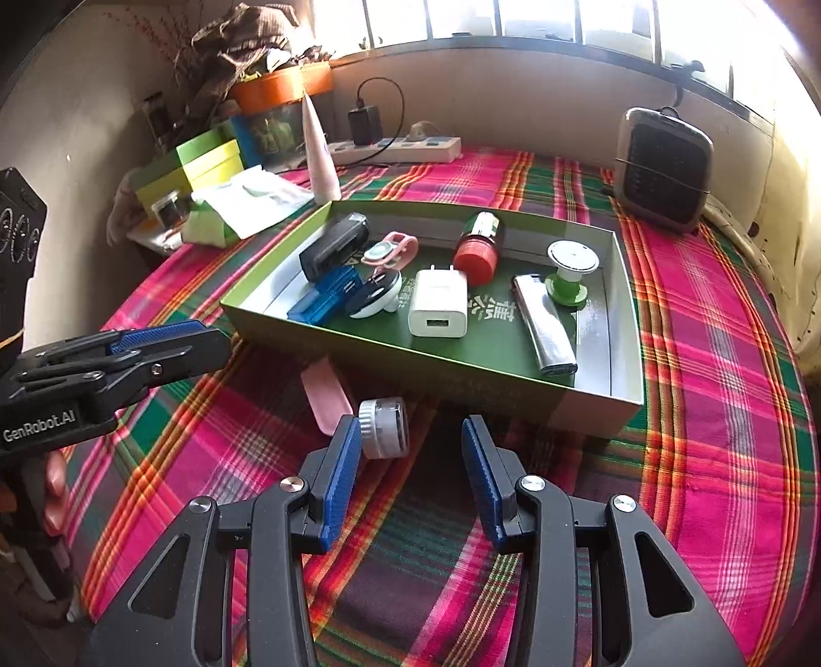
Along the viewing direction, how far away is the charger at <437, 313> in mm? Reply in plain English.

I'd say 171 mm.

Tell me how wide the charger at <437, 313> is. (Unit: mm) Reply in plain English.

Maybe 32 mm.

